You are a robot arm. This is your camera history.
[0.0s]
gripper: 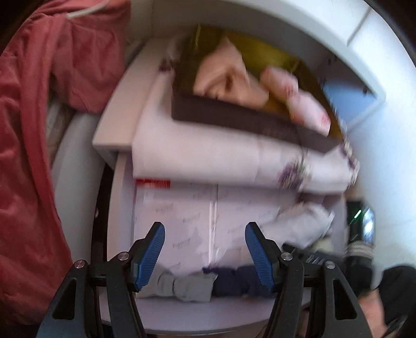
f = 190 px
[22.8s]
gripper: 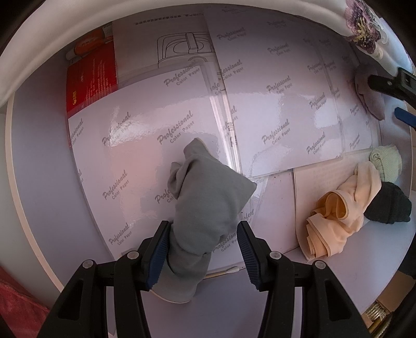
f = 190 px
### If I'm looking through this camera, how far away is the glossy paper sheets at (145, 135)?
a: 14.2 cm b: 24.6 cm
a

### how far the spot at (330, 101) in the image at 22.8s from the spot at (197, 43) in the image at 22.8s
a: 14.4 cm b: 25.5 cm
a

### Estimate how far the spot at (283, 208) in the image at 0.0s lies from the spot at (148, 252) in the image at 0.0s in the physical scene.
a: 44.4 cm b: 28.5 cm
a

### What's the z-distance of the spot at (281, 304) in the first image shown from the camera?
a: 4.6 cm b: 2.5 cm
a

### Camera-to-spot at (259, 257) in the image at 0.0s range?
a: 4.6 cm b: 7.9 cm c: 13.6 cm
b

